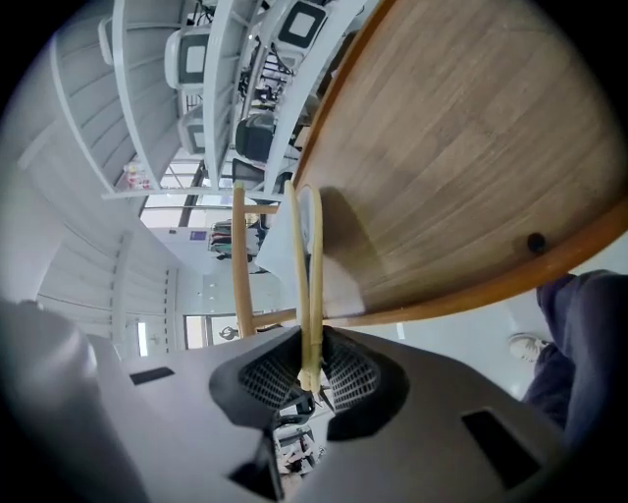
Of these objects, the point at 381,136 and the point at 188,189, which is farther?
the point at 188,189

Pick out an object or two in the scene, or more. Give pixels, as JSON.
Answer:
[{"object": "table", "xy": [471, 147]}]

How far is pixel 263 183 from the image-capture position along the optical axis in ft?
3.33

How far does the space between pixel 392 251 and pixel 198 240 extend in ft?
14.89

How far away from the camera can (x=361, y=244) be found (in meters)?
0.15

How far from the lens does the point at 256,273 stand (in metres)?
3.45

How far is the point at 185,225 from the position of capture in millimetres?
3583

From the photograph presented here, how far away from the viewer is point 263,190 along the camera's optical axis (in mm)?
1014

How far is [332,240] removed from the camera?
0.659 ft

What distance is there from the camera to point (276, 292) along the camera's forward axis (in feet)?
11.45

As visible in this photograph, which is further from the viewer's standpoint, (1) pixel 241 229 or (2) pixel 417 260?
(1) pixel 241 229

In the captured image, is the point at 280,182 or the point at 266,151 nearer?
the point at 266,151

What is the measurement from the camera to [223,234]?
3.39m

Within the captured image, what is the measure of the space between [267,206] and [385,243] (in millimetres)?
271

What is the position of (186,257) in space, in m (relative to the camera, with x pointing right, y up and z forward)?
(-3.223, -0.086, 3.144)

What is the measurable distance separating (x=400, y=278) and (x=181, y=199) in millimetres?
5900

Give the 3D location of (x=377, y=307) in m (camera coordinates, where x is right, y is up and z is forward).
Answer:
(0.063, -0.051, 0.134)

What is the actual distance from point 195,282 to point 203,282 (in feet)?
1.68
